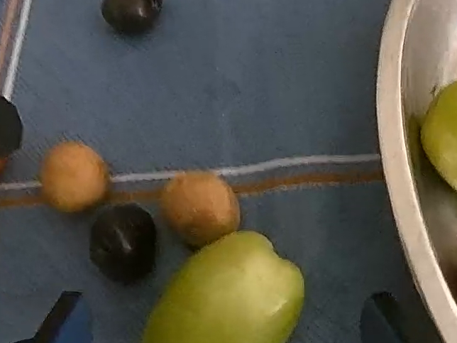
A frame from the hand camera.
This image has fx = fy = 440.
Write the position of the green mango relative to the camera as x, y, z, in centimetres, using the axes x right, y down, z forward.
Answer: (0.0, 3.3, 10.8)
Camera-frame coordinates of the dark plum (x right, y down, z forward), in centimetres?
Answer: (-3.1, 1.8, 13.3)
